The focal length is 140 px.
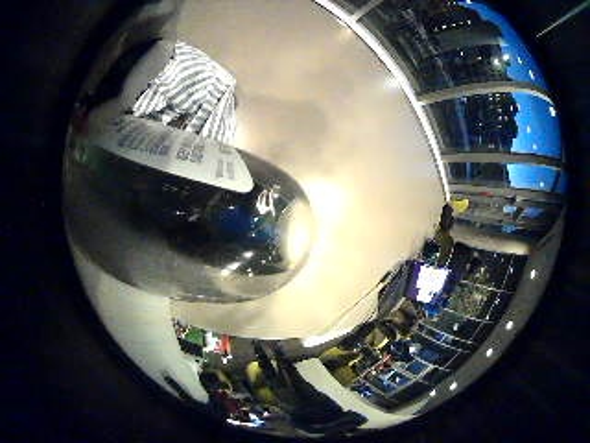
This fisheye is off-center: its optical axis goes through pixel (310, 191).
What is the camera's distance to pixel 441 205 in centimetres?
85.0

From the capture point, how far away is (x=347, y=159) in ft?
1.04

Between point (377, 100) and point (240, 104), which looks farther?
point (377, 100)

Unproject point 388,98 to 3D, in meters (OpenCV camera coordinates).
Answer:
(0.258, -0.307, 0.407)

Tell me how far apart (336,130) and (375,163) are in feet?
0.51

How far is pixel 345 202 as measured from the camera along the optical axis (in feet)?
1.06

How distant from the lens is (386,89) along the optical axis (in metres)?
0.41

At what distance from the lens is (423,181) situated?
576 millimetres

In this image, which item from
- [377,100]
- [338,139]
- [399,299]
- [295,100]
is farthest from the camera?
[399,299]

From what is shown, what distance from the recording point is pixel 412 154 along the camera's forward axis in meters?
0.50

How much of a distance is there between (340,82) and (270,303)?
0.56 meters

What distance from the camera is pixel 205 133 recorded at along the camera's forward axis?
142 mm

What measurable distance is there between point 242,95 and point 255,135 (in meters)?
0.08

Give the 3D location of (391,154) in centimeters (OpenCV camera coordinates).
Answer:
(24.9, -10.2, 41.4)

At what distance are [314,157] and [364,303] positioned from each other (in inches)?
22.33

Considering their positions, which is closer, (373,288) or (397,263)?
(373,288)

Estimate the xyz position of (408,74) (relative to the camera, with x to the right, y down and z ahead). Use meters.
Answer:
(1.280, -1.523, 1.323)

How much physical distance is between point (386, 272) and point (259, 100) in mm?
673

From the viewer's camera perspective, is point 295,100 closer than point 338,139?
Yes

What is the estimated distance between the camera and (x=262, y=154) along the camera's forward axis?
22.4 cm

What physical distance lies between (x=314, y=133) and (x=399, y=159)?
0.34 metres

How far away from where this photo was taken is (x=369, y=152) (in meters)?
0.36

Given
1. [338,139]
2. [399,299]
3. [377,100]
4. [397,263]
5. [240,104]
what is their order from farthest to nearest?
[399,299] → [397,263] → [377,100] → [338,139] → [240,104]
